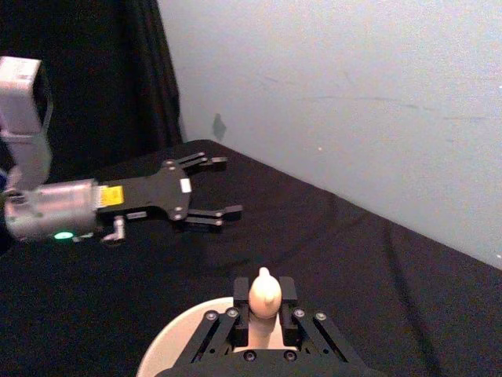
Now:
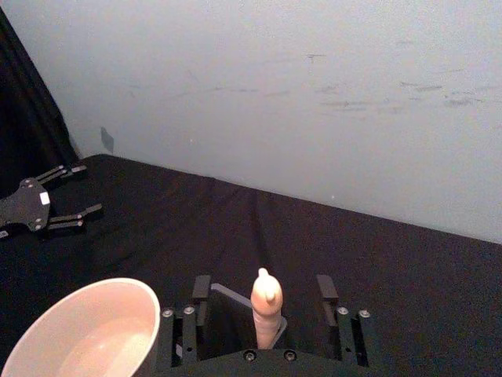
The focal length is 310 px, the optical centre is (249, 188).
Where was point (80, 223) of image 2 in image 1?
[219, 223]
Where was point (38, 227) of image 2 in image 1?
[177, 216]
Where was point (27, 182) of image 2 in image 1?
[169, 164]
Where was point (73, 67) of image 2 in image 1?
[206, 49]
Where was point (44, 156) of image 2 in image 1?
[153, 131]
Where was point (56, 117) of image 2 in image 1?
[173, 95]
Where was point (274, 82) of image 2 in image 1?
[465, 103]
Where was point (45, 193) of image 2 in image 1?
[186, 180]
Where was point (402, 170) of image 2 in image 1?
out of view
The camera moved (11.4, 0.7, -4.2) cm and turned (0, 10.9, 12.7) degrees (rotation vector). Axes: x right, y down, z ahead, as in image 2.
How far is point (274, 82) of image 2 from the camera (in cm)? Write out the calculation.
Match in image 1: (465, 103)
Lens distortion: small
Corrected for the turn = (465, 103) rotated by (0, -10.9, -12.7) degrees = (367, 76)
Disparity in x = 367 - 274 = 93 px
Pixels from centre = 367 - 249 = 118 px
Depth = (focal length * move right - pixels from centre * move ahead) / disparity = (310 * 11.4 - 118 * (-4.2)) / 93 = (3534 - (-495.6)) / 93 = 4029.6 / 93 = 43.3 cm
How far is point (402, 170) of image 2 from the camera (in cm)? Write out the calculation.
Match in image 1: out of view, so can't triangulate
Estimated depth ≈ 38.7 cm
